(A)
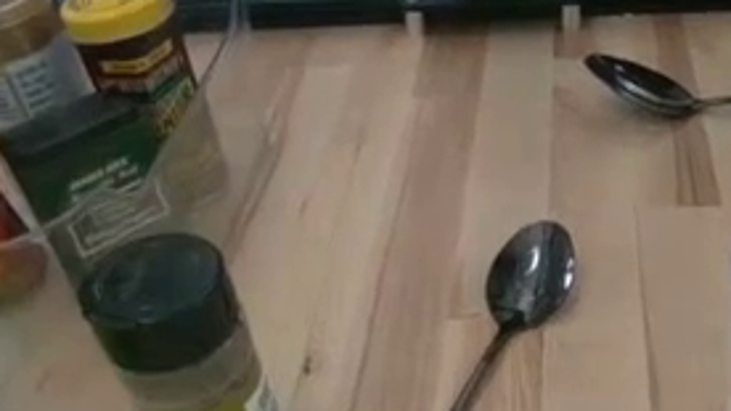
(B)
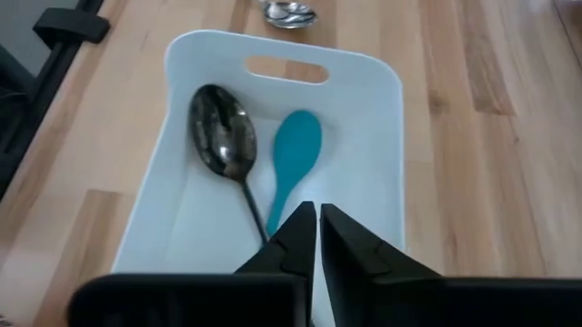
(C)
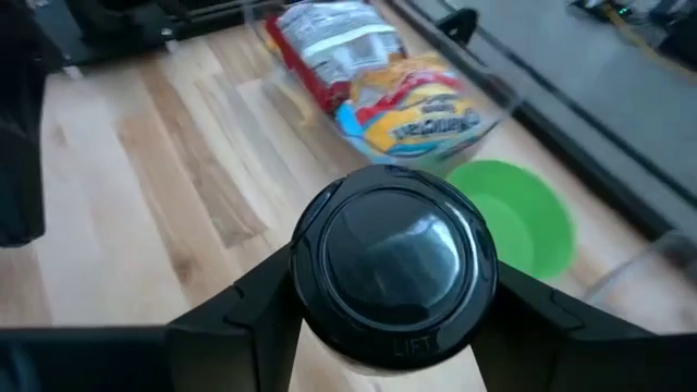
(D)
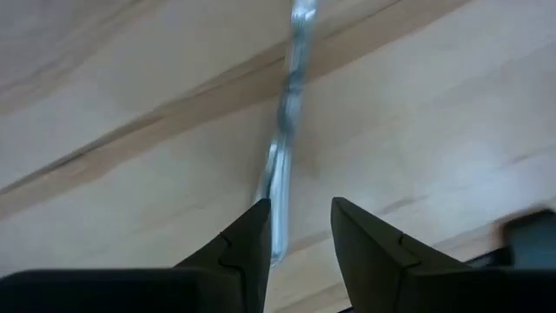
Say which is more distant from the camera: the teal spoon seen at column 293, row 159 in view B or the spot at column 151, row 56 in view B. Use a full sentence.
Between the spot at column 151, row 56 in view B and the teal spoon seen at column 293, row 159 in view B, the one that lies farther from the camera is the spot at column 151, row 56 in view B.
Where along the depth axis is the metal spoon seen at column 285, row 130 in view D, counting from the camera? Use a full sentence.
The metal spoon seen at column 285, row 130 in view D sits 11.0 centimeters from the camera.
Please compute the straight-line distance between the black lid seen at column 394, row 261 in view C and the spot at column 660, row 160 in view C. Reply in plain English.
Straight-line distance, the black lid seen at column 394, row 261 in view C to the spot at column 660, row 160 in view C: 220.2 centimeters.
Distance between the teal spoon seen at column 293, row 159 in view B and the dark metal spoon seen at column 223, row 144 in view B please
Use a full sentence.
As the crow flies, the teal spoon seen at column 293, row 159 in view B to the dark metal spoon seen at column 223, row 144 in view B is 5.4 centimeters.
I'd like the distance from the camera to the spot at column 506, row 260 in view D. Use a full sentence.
The camera is separated from the spot at column 506, row 260 in view D by 15.3 centimeters.
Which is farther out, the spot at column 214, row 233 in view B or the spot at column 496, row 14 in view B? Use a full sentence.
Measured from the camera, the farther of the spot at column 214, row 233 in view B and the spot at column 496, row 14 in view B is the spot at column 496, row 14 in view B.
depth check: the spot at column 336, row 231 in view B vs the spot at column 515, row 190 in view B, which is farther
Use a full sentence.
As for the spot at column 336, row 231 in view B and the spot at column 515, row 190 in view B, the farther away is the spot at column 515, row 190 in view B.
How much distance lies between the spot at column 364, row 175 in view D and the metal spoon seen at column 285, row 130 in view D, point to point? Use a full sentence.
From the spot at column 364, row 175 in view D to the metal spoon seen at column 285, row 130 in view D it is 4.2 centimeters.
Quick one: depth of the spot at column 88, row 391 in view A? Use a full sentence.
Relative to the camera, the spot at column 88, row 391 in view A sits at a depth of 39.0 centimeters.
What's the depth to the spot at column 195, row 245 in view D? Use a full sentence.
The distance between the lens and the spot at column 195, row 245 in view D is 13.7 centimeters.
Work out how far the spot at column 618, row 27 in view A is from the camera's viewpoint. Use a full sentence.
The distance from the camera to the spot at column 618, row 27 in view A is 58.5 centimeters.
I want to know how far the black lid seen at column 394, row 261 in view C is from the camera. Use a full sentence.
The black lid seen at column 394, row 261 in view C has a depth from the camera of 7.4 centimeters.
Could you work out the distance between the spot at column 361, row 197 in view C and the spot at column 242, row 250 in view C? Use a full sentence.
The Euclidean distance from the spot at column 361, row 197 in view C to the spot at column 242, row 250 in view C measures 25.0 centimeters.
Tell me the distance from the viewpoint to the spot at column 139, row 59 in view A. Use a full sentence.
The spot at column 139, row 59 in view A sits 43.3 centimeters from the camera.
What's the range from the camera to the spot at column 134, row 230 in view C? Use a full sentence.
The scene depth at the spot at column 134, row 230 in view C is 30.7 centimeters.
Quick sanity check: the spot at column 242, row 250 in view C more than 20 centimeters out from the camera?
Yes
